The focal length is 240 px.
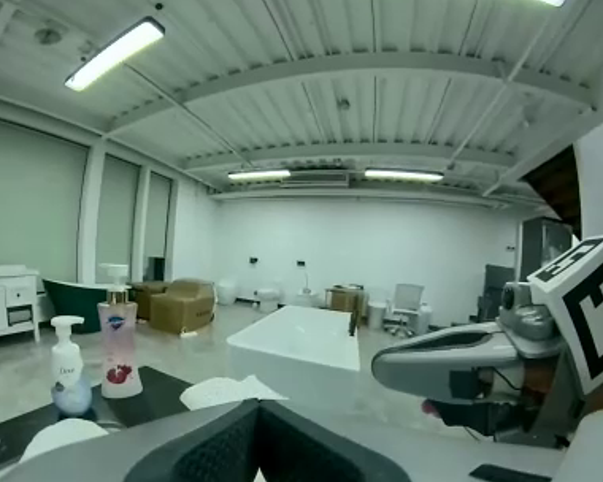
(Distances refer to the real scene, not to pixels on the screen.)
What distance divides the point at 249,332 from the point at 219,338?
5.369 feet

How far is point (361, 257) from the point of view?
16.770 ft

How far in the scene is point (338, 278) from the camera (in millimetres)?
5174

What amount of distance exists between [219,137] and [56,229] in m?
2.691

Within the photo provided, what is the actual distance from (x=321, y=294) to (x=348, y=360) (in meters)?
3.816

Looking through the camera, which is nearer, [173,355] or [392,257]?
[173,355]

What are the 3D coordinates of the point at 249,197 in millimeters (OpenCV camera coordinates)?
(-1175, -1041, 5572)

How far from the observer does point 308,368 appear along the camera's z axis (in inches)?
43.73

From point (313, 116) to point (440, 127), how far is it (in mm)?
1669

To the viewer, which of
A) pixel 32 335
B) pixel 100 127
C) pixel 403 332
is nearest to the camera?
pixel 32 335

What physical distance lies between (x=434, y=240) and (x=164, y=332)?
16.879ft

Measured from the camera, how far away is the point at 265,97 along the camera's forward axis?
8.996 ft

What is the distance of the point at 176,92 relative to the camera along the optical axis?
96.78 inches

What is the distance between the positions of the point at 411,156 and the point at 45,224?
522.9 cm

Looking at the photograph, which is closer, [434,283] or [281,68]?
[281,68]

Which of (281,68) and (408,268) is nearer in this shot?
(281,68)

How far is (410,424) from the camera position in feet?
4.672

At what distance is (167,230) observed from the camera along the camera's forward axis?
4.543 metres

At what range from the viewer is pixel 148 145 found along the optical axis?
3.560m

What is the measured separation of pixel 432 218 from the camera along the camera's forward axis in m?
4.866

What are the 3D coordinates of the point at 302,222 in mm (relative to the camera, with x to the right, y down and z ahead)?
(22, -413, 5487)

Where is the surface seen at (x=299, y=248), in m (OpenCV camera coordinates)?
(-0.048, 0.154, 5.437)

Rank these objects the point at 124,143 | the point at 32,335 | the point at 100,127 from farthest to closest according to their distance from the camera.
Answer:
the point at 124,143 → the point at 100,127 → the point at 32,335
